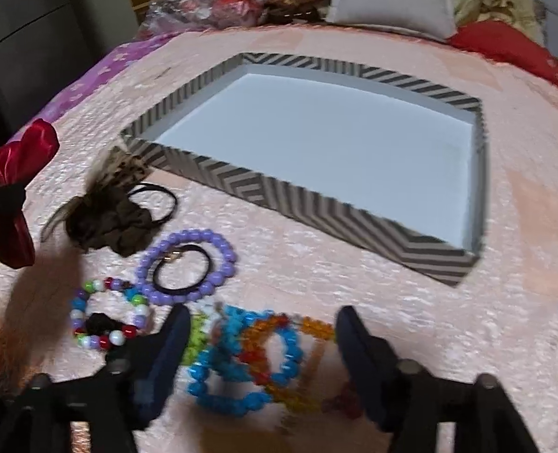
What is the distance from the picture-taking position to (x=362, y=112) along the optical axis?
0.286m

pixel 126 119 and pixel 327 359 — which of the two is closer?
pixel 327 359

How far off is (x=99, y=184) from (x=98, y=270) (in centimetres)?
7.7

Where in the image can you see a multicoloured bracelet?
[104,314]

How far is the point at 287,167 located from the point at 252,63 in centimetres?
23.0

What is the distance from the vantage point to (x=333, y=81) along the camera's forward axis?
0.327m

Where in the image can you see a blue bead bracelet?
(227, 384)

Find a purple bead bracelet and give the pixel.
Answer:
[222, 243]

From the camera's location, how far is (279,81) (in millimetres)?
350

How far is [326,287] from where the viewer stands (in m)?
0.173

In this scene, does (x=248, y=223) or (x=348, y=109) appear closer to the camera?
(x=248, y=223)

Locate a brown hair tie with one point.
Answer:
(109, 220)

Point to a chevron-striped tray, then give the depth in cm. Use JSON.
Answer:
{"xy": [306, 201], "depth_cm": 17.8}

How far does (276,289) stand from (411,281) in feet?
0.285

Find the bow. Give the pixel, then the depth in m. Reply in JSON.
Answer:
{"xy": [22, 154], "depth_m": 0.139}

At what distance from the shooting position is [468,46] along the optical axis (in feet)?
1.569

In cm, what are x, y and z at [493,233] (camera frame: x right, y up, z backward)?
(16.9, -0.4, -18.0)

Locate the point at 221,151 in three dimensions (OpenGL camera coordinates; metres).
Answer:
(-0.054, 0.073, -0.267)

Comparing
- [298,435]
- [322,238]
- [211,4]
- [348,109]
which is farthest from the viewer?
[211,4]

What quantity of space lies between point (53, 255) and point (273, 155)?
0.758 feet

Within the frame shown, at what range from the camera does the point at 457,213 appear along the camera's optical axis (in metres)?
0.194

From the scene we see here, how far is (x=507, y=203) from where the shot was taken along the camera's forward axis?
0.643ft

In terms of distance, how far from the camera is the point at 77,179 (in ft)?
0.931
